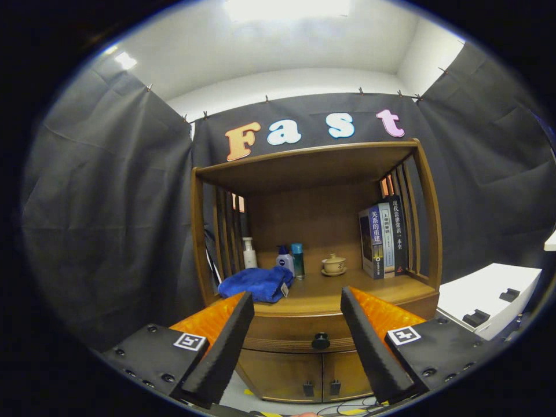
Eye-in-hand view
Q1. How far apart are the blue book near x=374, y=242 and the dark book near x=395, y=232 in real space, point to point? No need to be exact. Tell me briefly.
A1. Somewhere around 3 in.

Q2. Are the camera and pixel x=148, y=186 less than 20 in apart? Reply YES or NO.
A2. NO

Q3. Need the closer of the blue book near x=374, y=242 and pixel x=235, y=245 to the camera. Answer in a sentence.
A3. The blue book near x=374, y=242 is closest.

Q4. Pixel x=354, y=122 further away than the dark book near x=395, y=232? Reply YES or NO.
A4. YES

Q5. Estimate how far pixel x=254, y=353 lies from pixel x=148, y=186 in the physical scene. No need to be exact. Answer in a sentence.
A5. I'd say 43 in.

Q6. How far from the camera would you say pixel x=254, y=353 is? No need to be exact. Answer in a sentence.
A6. I'd say 13 in.

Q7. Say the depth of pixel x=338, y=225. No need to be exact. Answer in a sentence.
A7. It's 28 in away.

